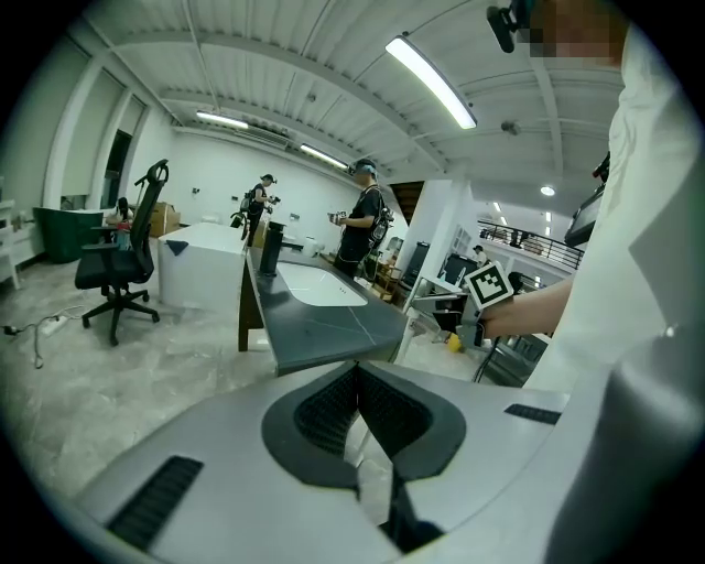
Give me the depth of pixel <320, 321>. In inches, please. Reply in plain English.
From where the picture was taken, pixel <320, 321> is about 15.3in away.
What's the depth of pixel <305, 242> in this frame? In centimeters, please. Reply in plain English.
The distance from the camera to pixel <305, 242> is 471.1cm.
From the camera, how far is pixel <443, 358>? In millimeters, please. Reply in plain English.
The depth of pixel <443, 358> is 1762mm.
